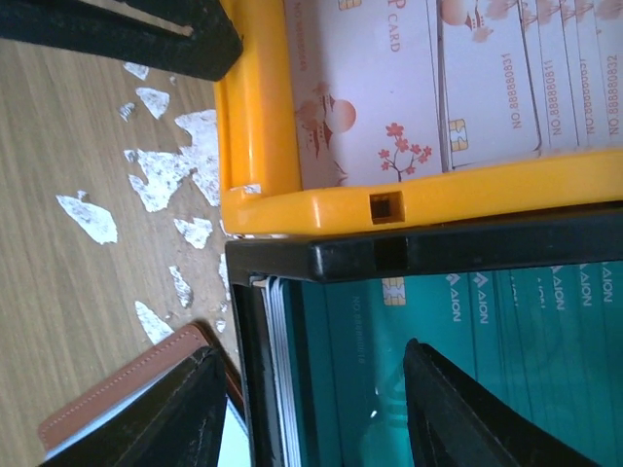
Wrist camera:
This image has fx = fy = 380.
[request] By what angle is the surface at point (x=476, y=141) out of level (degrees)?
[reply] 6
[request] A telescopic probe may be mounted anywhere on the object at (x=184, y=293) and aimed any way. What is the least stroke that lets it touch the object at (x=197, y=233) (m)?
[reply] 0.012
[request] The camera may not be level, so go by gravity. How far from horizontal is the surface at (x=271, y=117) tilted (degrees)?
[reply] 80
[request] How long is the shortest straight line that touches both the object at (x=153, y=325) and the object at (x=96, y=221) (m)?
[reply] 0.030
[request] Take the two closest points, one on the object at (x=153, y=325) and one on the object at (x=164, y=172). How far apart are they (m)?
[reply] 0.043
